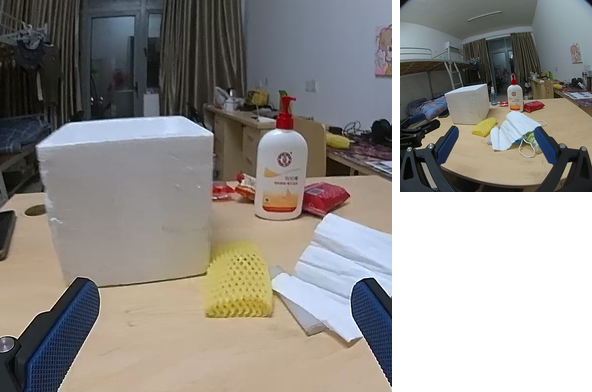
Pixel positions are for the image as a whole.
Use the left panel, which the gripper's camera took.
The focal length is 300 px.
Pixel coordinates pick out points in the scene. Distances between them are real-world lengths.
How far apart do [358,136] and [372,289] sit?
4.950 ft

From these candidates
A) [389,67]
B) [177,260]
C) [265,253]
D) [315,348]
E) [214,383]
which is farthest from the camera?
[389,67]

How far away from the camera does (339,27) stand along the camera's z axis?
1.590m

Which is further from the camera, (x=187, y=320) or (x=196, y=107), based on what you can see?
(x=196, y=107)

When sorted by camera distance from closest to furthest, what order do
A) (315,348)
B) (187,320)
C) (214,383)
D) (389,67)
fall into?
1. (214,383)
2. (315,348)
3. (187,320)
4. (389,67)

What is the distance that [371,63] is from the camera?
1.371m

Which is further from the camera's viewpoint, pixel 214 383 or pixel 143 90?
pixel 143 90

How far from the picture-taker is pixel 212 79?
11.585 ft

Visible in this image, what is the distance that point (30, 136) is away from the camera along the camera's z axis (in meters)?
2.792

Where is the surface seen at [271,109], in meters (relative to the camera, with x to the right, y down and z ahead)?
(0.687, -0.801, 2.653)

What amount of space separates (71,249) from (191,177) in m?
0.142

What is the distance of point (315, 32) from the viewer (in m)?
1.883

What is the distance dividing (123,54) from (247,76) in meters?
1.595

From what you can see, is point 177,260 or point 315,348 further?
point 177,260

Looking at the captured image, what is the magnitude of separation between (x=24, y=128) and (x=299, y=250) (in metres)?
3.318

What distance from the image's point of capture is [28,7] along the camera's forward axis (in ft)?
9.260

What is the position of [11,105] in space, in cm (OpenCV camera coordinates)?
(-237.3, -112.8, 319.9)

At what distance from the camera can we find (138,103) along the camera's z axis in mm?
3663

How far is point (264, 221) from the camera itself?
46.8 centimetres

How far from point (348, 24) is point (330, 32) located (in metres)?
0.215

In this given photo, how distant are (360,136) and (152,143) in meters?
1.408

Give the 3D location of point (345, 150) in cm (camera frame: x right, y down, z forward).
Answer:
(56.3, -17.4, 103.3)

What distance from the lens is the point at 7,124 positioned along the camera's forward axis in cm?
290.1
